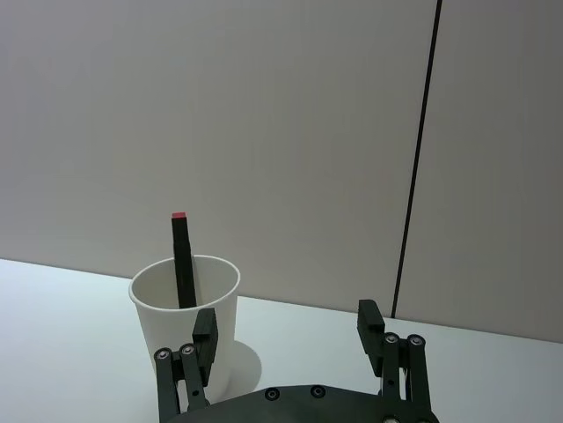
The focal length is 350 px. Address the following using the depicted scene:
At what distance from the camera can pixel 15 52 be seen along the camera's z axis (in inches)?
16.57

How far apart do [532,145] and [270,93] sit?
0.262 m

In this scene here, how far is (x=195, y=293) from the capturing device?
0.325 m

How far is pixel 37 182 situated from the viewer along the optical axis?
1.589ft

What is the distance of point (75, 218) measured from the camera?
1.615 feet

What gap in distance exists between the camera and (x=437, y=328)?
1.325 ft

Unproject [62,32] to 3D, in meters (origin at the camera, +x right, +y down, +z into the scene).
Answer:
(-0.254, -0.210, 0.401)

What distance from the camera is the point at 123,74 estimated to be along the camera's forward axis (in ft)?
1.324

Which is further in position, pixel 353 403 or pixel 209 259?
pixel 209 259

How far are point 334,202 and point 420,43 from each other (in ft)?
0.584

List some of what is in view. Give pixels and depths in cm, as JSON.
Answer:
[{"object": "pen holder", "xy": [186, 322], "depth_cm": 24.8}]

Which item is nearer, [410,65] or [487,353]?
[410,65]

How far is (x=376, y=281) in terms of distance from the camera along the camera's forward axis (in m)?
0.415

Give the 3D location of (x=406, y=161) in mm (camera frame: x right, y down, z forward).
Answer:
(134, -52, 361)

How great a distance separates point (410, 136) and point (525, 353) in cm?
26.2

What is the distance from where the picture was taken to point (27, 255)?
0.531 meters

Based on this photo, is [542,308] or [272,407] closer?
[272,407]

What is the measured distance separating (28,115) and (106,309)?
0.897 feet
